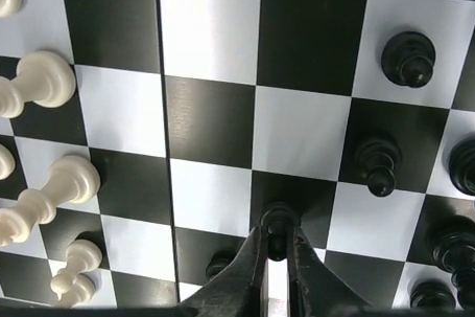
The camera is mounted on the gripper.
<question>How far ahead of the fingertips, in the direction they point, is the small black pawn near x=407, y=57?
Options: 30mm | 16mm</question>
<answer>16mm</answer>
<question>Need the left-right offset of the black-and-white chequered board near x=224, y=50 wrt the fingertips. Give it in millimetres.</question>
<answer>16mm left</answer>
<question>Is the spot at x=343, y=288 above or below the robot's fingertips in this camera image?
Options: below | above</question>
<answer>below</answer>
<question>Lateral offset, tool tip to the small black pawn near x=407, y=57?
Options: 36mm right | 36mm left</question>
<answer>36mm right</answer>
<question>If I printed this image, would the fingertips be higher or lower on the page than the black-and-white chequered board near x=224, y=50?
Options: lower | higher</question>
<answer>lower</answer>
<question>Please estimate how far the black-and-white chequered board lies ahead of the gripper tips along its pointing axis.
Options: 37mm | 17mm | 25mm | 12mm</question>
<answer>37mm</answer>
